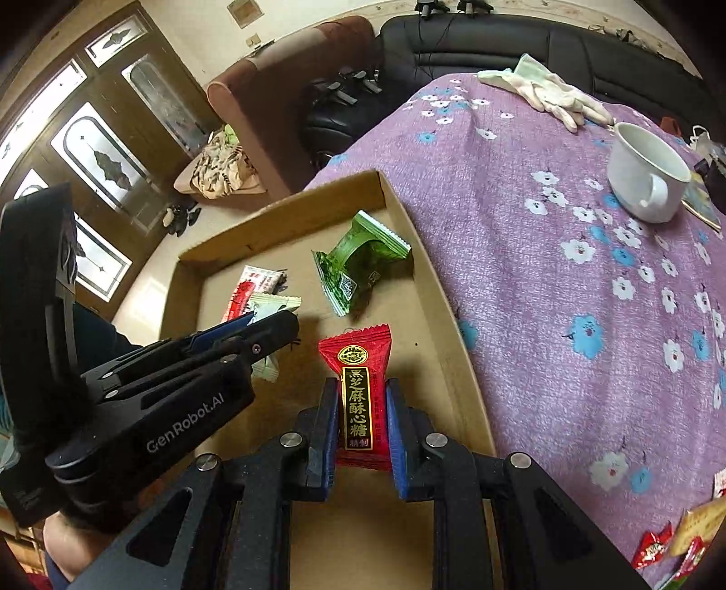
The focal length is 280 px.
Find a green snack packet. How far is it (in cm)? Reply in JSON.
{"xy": [349, 271], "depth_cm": 16.7}
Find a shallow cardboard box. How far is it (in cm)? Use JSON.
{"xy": [359, 539], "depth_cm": 11.8}
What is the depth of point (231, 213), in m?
1.899
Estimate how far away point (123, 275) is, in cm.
206.6
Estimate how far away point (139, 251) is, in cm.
214.1
